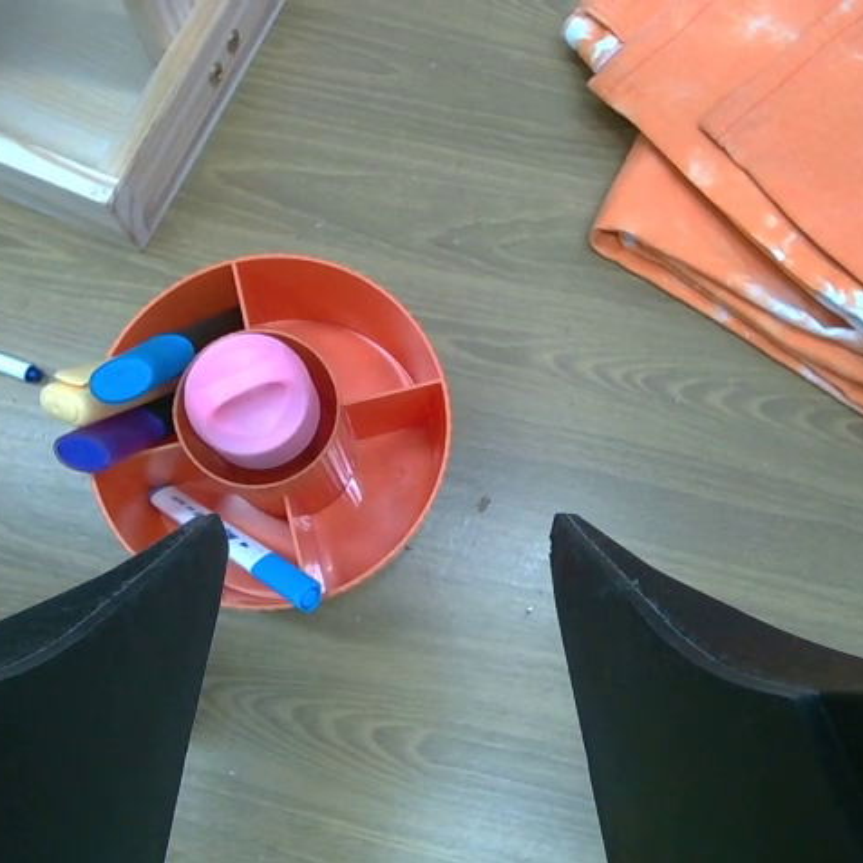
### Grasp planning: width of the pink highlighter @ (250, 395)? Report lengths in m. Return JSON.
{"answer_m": 0.041}

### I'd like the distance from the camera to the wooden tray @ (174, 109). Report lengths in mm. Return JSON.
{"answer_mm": 378}

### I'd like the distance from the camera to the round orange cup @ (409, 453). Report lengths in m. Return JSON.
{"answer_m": 0.358}

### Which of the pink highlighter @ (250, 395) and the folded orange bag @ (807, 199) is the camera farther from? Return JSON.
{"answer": "folded orange bag"}

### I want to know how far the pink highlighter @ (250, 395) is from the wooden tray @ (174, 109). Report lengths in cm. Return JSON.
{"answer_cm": 23.5}

